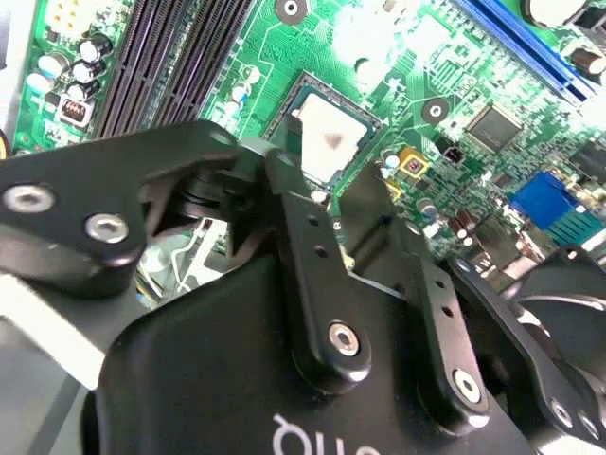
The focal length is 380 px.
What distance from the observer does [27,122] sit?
16.5 centimetres

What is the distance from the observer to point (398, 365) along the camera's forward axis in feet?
0.25

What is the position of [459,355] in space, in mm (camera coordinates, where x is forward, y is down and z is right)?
(79, 27, 34)

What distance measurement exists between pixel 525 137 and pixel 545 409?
131mm

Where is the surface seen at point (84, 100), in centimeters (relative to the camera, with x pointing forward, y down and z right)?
(15.0, -5.0, -8.7)

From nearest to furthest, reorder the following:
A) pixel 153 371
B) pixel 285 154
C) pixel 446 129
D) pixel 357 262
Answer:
pixel 153 371
pixel 285 154
pixel 357 262
pixel 446 129

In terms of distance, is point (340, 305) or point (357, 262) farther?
point (357, 262)

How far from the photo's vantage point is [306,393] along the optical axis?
0.06 metres

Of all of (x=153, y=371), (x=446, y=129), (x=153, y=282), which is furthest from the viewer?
(x=153, y=282)

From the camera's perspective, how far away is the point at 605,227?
16.9cm

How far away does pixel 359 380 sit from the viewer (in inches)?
2.49

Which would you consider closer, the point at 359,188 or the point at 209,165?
the point at 209,165

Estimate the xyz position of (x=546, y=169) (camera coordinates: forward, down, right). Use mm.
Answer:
(183, -28, 121)

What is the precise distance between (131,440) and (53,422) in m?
0.21

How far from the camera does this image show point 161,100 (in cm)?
15.6

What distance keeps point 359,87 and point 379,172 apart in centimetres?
3.8

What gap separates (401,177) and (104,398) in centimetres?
16.2

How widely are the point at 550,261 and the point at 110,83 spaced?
191 mm

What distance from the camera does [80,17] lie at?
13.2 cm

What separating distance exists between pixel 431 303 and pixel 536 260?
12.2cm

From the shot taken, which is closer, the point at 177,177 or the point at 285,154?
the point at 177,177

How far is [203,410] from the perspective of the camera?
52mm

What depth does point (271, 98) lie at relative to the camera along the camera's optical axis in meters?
0.16
